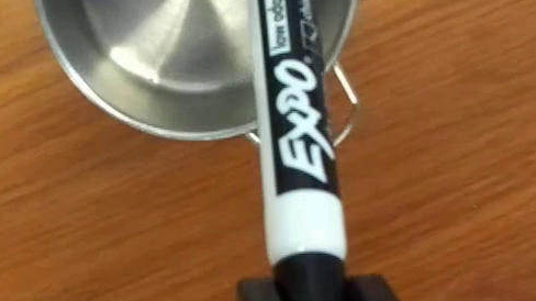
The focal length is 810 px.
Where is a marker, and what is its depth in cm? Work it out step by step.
Position in the image: (302, 212)
Edges: (262, 170), (334, 162)
Size in the image = √((334 - 262)² + (170 - 162)²) = 72 px
Actual size ≈ 1.6 cm
Depth = focal length × actual size / size in the image = 810 × 1.6 / 72 = 18.0 cm
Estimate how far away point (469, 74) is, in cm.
31.5
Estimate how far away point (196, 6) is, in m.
0.294
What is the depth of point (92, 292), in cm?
35.0
